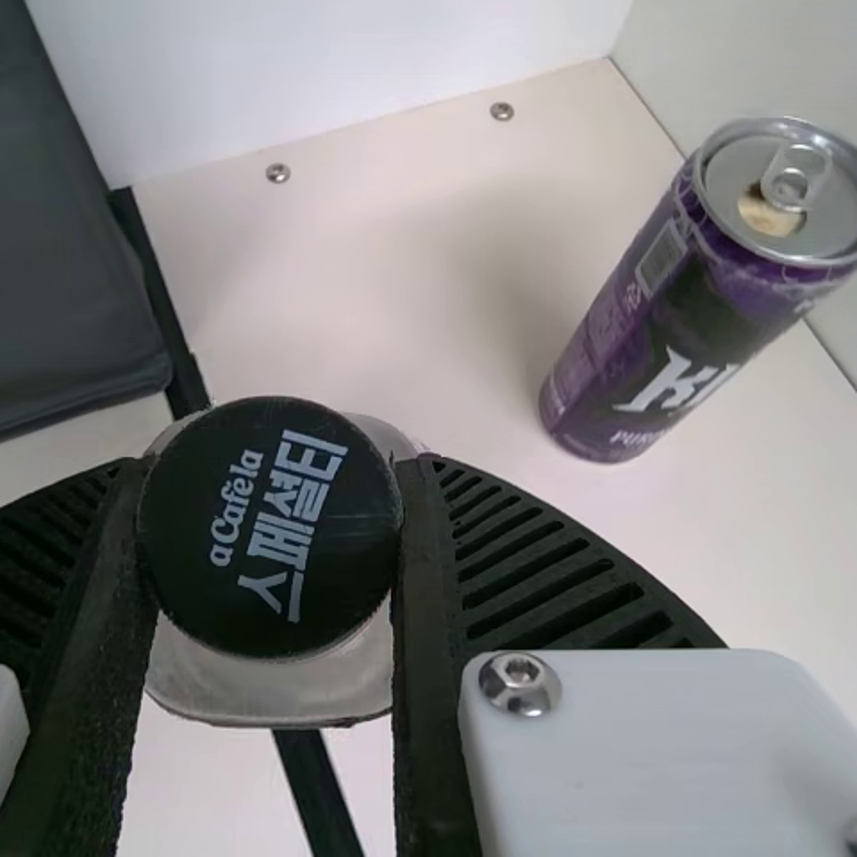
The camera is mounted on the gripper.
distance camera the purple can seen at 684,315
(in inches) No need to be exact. 9 in.
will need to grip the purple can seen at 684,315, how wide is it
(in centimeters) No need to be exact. 5 cm.
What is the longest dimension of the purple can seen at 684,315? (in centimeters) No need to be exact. 16 cm.
